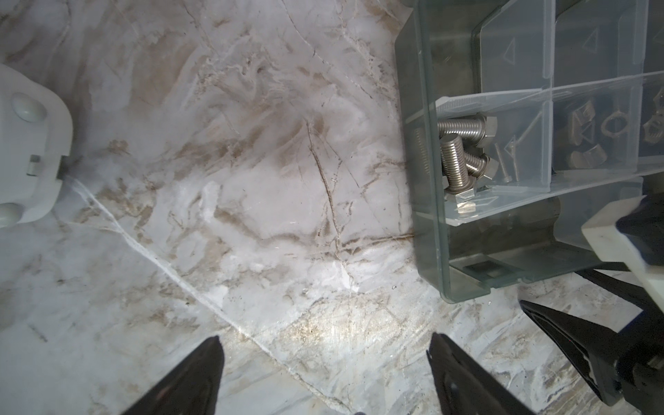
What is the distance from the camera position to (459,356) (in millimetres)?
78

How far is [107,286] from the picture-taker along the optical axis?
0.181m

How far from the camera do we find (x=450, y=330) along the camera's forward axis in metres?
0.231

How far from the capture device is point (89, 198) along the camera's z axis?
0.173 metres

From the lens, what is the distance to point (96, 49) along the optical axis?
16.3 cm

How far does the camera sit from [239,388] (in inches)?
8.13

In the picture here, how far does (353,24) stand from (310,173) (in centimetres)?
11.6

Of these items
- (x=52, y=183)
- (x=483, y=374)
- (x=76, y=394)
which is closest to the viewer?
(x=483, y=374)

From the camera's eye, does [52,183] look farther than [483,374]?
Yes

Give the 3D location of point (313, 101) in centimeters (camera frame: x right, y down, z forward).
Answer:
(-1.1, -8.7, 18.8)

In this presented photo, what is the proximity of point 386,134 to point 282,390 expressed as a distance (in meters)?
0.232

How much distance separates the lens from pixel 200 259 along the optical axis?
18.9 centimetres

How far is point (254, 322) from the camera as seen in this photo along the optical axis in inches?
7.94

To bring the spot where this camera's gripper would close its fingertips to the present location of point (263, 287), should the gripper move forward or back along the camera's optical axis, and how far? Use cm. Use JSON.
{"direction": "forward", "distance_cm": 10.5}

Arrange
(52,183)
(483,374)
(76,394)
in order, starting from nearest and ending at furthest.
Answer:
1. (483,374)
2. (52,183)
3. (76,394)

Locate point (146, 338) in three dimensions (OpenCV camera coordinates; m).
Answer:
(-0.148, 0.092, 0.190)

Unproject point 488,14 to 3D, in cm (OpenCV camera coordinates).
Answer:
(13.1, -15.5, 19.1)

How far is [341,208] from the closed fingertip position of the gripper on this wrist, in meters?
0.122

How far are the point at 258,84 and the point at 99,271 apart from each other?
18.2 centimetres

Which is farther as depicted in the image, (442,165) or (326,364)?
(326,364)

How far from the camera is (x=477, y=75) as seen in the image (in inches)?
7.93

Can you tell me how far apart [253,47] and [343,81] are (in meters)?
0.073

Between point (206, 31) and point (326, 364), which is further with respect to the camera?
point (326, 364)

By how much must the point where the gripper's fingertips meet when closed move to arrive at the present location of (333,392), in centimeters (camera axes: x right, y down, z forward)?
(0.6, 10.2, 12.6)

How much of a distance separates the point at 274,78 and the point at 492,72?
0.580 ft

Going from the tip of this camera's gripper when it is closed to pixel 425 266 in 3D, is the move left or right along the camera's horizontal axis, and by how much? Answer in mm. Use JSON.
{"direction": "right", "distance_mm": 86}

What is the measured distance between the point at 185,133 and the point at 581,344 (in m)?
0.325
